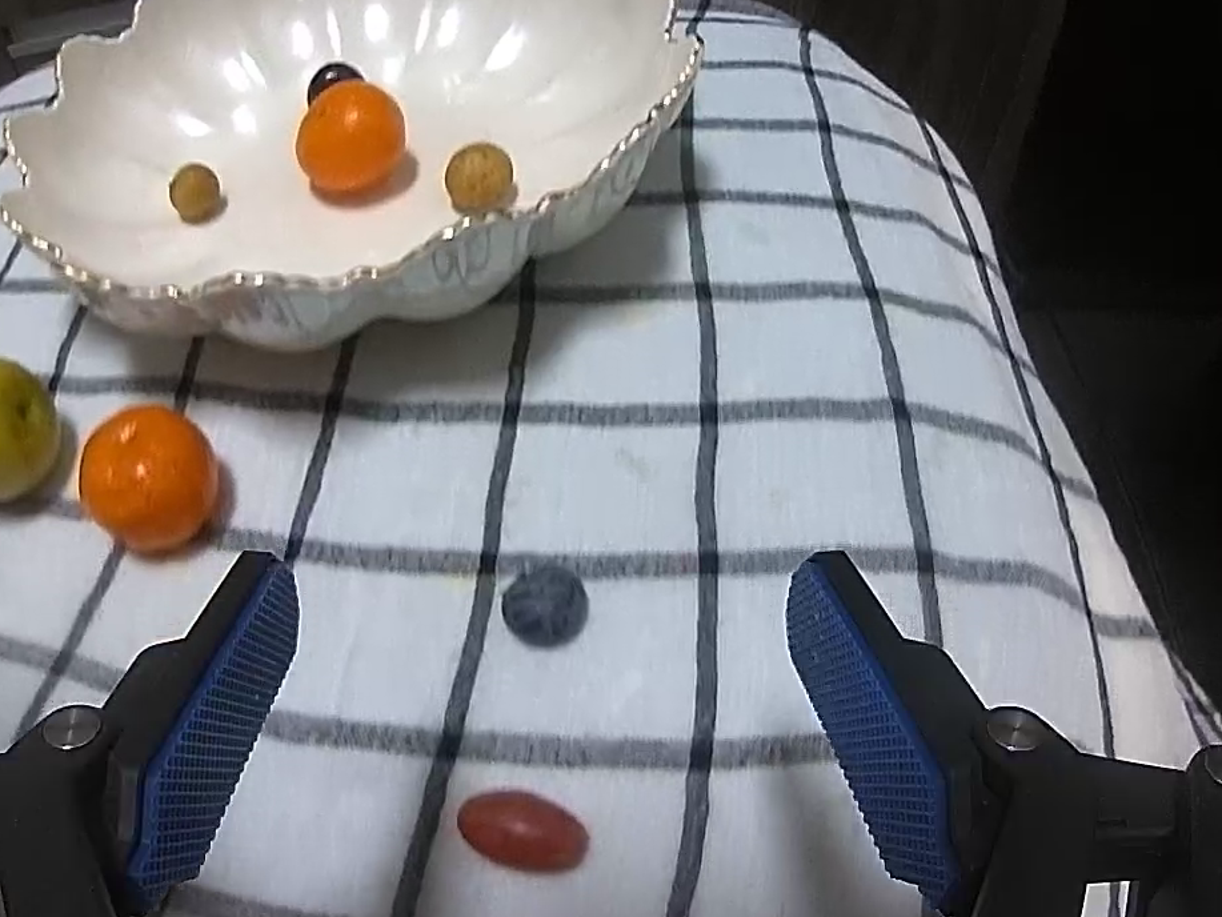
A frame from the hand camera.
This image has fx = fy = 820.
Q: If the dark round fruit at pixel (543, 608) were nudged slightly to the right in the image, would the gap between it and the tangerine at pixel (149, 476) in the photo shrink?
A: no
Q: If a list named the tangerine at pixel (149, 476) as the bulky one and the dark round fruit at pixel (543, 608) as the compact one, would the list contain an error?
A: no
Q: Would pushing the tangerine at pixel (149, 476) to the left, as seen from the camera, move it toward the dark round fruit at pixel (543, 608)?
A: no
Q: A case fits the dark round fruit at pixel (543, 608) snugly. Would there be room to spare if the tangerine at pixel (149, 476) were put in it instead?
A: no
